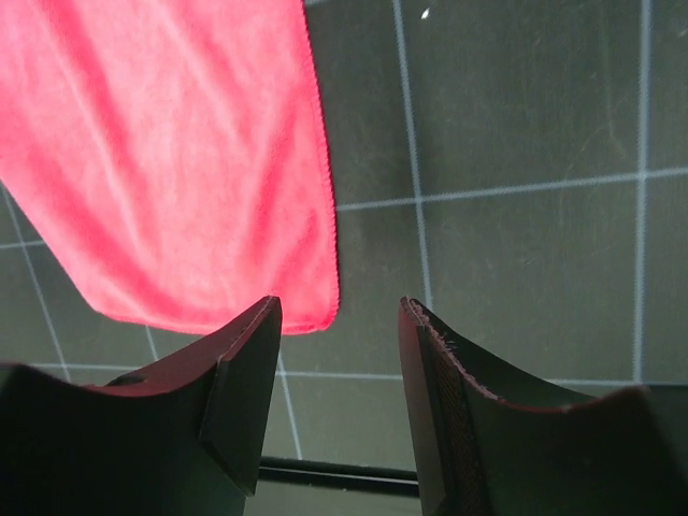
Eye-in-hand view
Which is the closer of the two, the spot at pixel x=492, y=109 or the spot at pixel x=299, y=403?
The spot at pixel x=492, y=109, I think.
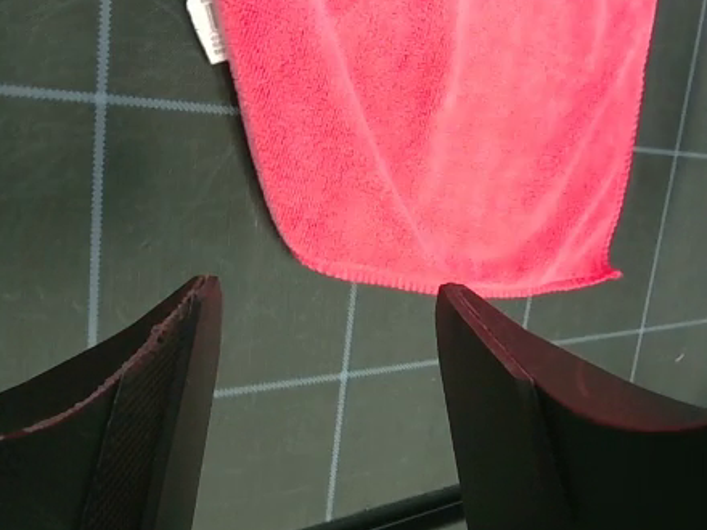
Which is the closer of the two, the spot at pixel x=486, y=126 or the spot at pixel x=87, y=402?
The spot at pixel x=87, y=402, I think.
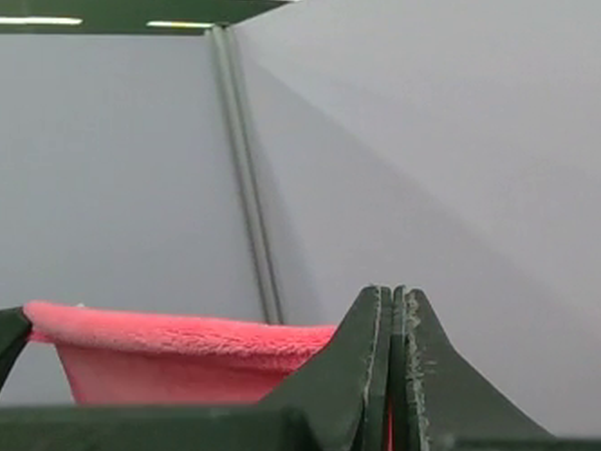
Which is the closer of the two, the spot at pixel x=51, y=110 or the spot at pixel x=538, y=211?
The spot at pixel x=538, y=211, I think.
